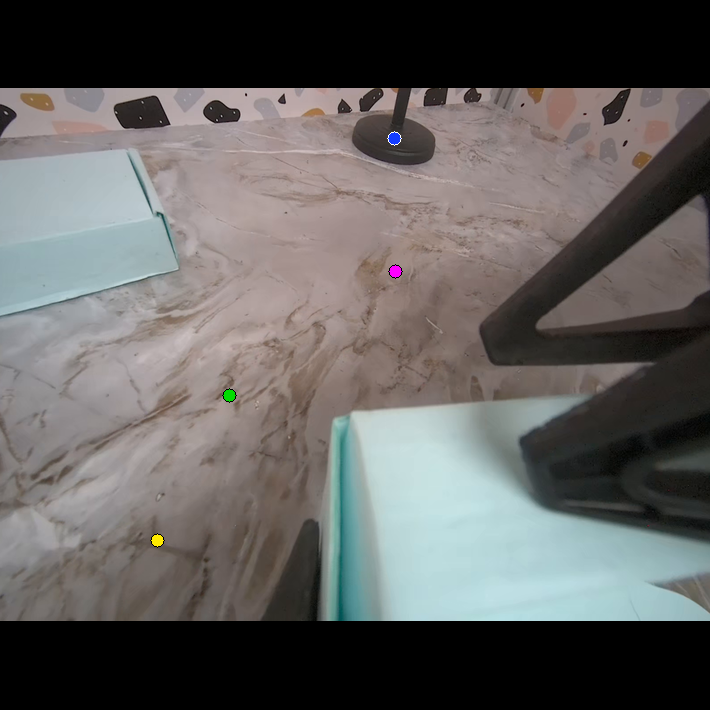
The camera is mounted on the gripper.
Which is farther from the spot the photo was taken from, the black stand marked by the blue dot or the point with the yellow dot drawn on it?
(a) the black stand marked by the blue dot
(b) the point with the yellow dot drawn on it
a
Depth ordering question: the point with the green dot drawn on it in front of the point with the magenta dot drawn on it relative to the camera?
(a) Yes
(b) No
a
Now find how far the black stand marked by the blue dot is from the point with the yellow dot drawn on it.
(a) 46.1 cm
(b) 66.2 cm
a
